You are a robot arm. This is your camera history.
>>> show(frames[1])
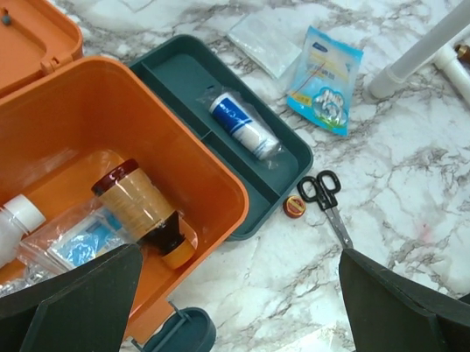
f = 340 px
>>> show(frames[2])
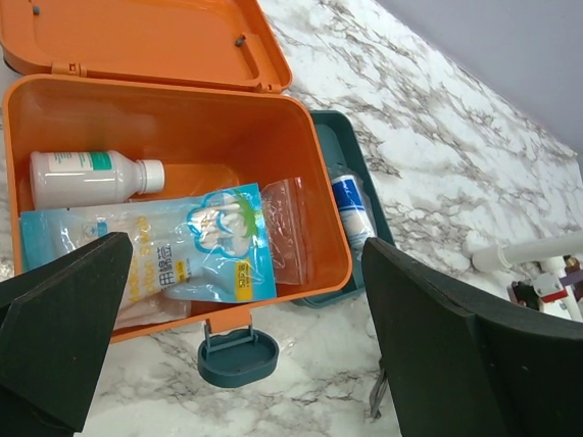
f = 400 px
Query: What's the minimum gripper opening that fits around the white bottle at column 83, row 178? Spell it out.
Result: four centimetres
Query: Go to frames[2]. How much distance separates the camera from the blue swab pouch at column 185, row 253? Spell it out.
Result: thirty centimetres
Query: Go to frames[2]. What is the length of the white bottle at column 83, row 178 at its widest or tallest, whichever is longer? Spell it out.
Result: ten centimetres
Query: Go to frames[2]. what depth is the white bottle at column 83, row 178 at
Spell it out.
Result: thirty centimetres
